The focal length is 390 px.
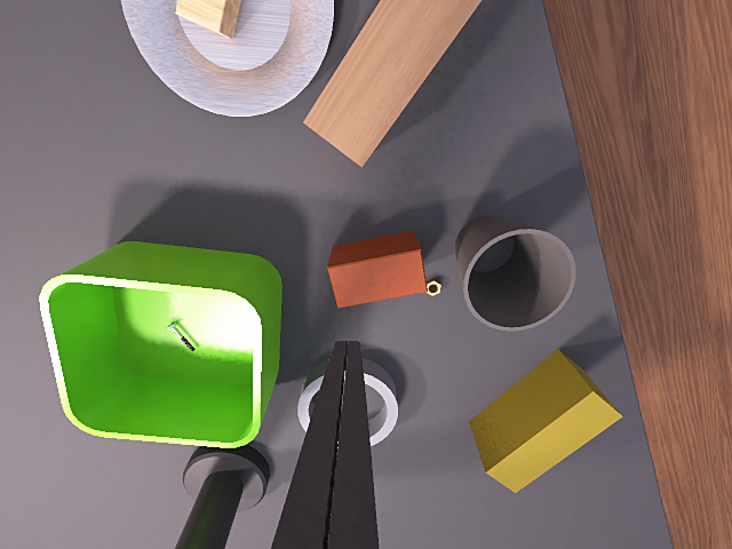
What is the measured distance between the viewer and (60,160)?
0.310 meters

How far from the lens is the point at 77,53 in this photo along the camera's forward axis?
281 mm

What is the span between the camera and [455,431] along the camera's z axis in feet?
1.365

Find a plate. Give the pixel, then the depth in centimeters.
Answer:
[240,63], 28.0 centimeters

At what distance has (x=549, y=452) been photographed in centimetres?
34.3

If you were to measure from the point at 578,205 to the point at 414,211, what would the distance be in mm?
135

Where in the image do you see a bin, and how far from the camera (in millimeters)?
[148,360], 378 millimeters

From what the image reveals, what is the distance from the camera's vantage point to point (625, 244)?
3.626 feet

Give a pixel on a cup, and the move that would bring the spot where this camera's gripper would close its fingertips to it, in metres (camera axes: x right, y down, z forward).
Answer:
[512,272], offset (0.129, -0.031, 0.159)

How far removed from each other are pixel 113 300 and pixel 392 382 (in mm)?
270

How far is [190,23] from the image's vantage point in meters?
0.271

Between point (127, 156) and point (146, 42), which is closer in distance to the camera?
point (146, 42)

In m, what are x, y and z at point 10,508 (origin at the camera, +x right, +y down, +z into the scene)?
(-0.419, 0.276, 0.461)

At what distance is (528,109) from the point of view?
0.968ft

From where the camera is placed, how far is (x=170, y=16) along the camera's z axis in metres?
0.267

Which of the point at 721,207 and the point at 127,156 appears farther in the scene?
the point at 721,207

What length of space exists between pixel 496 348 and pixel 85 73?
16.03 inches

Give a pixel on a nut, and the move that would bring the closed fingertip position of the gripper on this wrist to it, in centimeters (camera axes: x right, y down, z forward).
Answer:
(436, 289), offset (7.0, -1.6, 18.4)

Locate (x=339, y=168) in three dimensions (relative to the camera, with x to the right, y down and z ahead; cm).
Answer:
(-2.1, -8.4, 31.2)

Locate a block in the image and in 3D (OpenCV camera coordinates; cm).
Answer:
(376, 269), at (0.8, -0.4, 28.9)

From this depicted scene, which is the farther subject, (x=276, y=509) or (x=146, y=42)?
(x=276, y=509)

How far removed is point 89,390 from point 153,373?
58mm
